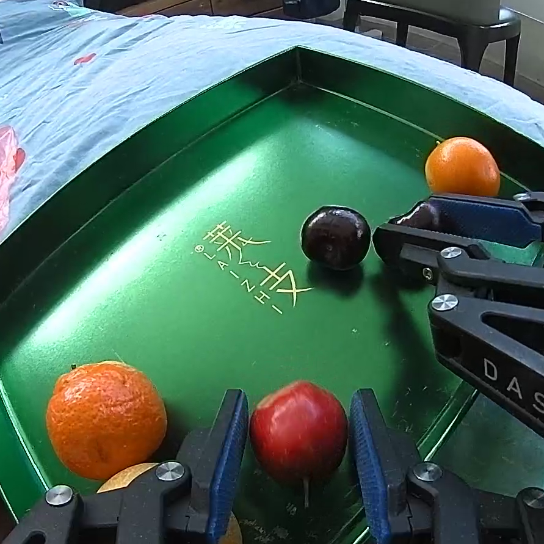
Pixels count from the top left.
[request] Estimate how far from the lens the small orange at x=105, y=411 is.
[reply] Roughly 105 millimeters.
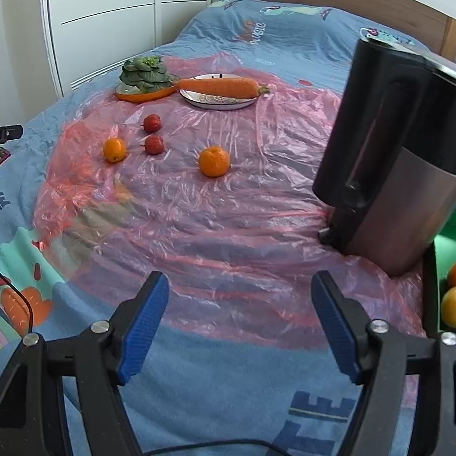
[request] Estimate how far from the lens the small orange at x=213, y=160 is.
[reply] Roughly 359 millimeters.
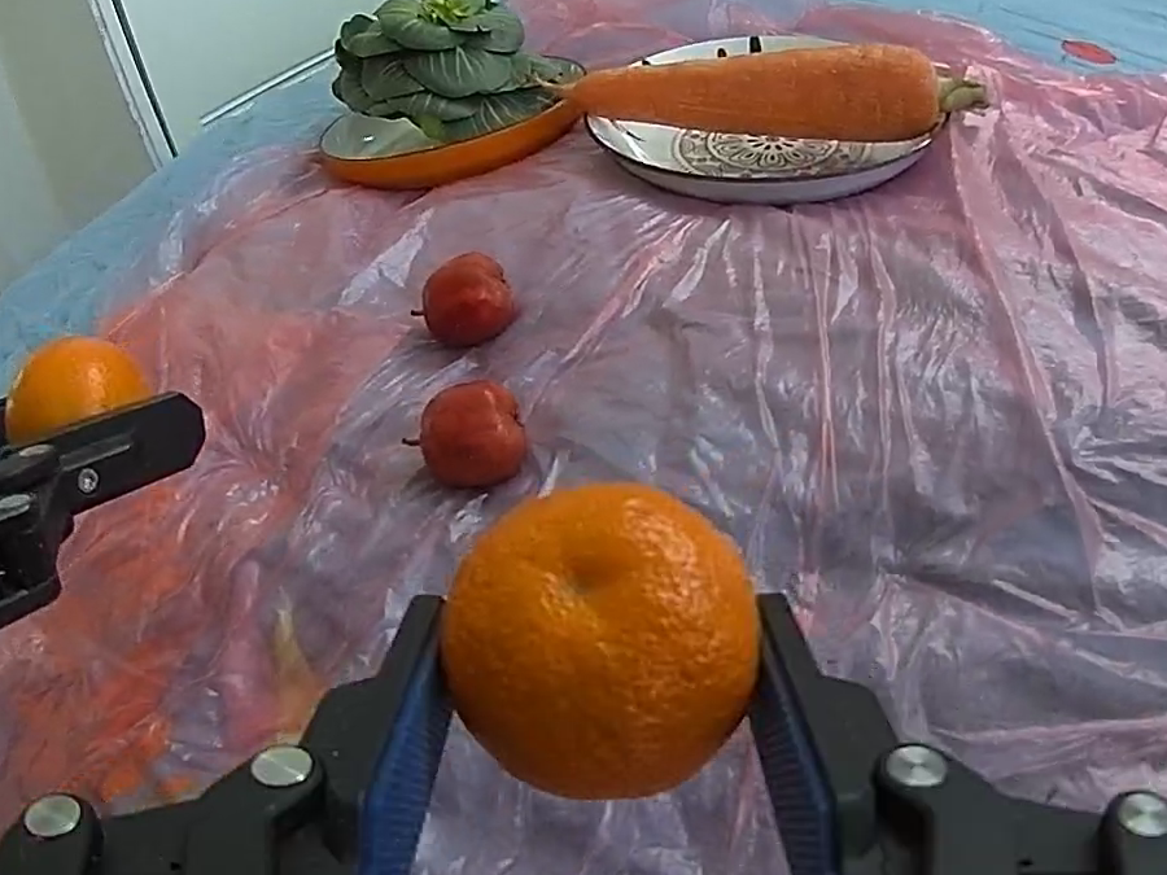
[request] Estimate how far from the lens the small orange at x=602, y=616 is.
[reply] Roughly 95 millimeters.
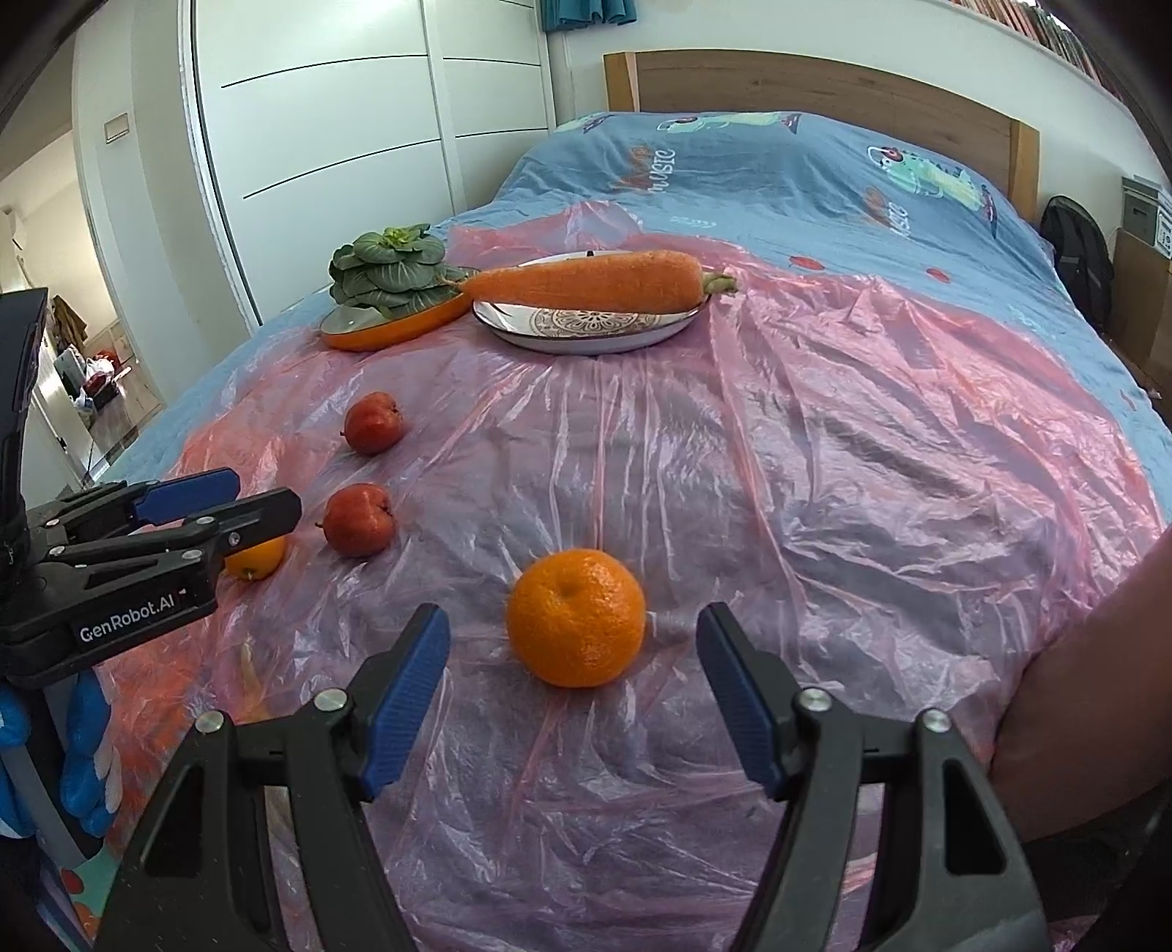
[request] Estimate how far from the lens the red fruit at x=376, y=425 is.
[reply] Roughly 228 millimeters.
